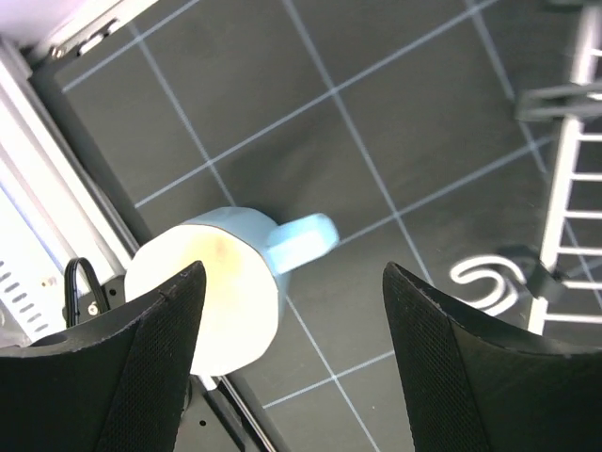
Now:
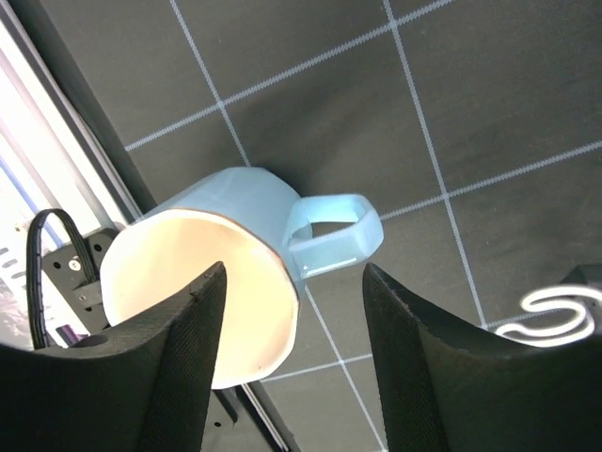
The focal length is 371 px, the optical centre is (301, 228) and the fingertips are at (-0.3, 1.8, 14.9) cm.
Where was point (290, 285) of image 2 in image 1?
[271, 280]
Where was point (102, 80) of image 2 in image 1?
[117, 156]
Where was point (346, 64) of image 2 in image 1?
[303, 122]
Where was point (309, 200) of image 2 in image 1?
[285, 225]
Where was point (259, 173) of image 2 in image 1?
[243, 209]
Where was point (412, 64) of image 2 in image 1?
[353, 117]
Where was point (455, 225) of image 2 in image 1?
[409, 238]
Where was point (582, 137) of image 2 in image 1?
[491, 155]
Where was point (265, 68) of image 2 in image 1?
[242, 131]
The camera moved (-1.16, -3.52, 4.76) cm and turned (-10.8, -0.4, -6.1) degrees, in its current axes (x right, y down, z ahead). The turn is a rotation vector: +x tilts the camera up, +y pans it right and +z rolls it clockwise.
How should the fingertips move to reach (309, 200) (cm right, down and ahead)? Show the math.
Same point in image 1: (285, 225)
Lens distortion: small
With the camera's turn undone = (285, 225) rotated by (10.8, 0.4, 6.1) degrees = (291, 153)
Parallax in y = 153 - 200 = -47 px
Pixels from centre = 153 - 228 = -75 px
Depth = (focal length · move down - pixels from centre · move ahead) / parallax = (371 · (-3.52) - (-75) · 4.76) / (-47) = (-1305.92 - (-357)) / (-47) = -948.92 / (-47) = 20.2 cm
Right of the camera = (x - centre x) · depth / focal length = (309 - 301) · 20.2 / 371 = 0.4 cm
Down from the camera = (y - centre y) · depth / focal length = (200 - 228) · 20.2 / 371 = -1.5 cm
Offset = (right, down, depth) - fingertips = (0.4, -1.5, 20.2) - (-0.3, 1.8, 14.9) = (0.7, -3.3, 5.3) cm
Between the fingers? no
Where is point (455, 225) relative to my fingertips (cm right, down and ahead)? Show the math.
Same point in image 1: (409, 238)
Lens distortion: small
With the camera's turn undone = (409, 238) rotated by (10.8, 0.4, 6.1) degrees = (415, 179)
Parallax in y = 179 - 225 = -46 px
Pixels from centre = 179 - 228 = -49 px
Depth = (focal length · move down - pixels from centre · move ahead) / parallax = (371 · (-3.52) - (-49) · 4.76) / (-46) = (-1305.92 - (-233.24)) / (-46) = -1072.68 / (-46) = 23.3 cm
Right of the camera = (x - centre x) · depth / focal length = (455 - 301) · 23.3 / 371 = 9.7 cm
Down from the camera = (y - centre y) · depth / focal length = (225 - 228) · 23.3 / 371 = -0.2 cm
Offset = (right, down, depth) - fingertips = (9.7, -0.2, 23.3) - (-0.3, 1.8, 14.9) = (10.0, -2.0, 8.4) cm
Between the fingers? no
